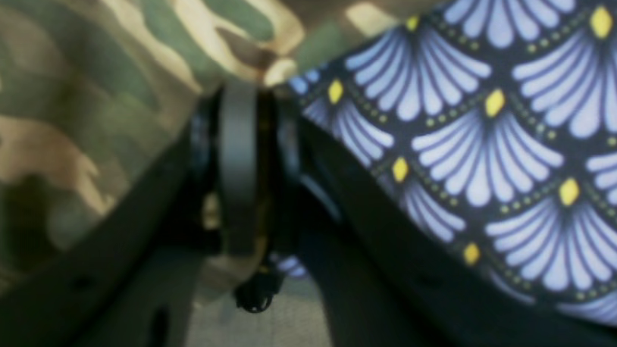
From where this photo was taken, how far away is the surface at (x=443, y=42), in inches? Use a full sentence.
The camera is separated from the surface at (x=443, y=42) by 3.8 inches.

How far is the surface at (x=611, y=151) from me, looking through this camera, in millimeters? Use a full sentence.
Looking through the camera, the surface at (x=611, y=151) is about 100 millimeters away.

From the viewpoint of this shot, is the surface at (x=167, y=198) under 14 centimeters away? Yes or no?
yes

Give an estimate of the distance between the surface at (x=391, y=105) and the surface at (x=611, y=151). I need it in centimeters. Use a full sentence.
Measured point to point, the surface at (x=391, y=105) and the surface at (x=611, y=151) are 4.8 centimeters apart.

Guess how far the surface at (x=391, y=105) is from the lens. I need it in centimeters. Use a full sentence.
The estimated depth of the surface at (x=391, y=105) from the camera is 10.3 centimeters.

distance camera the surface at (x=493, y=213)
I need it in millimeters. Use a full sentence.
From the viewpoint of this photo, the surface at (x=493, y=213) is 108 millimeters away.

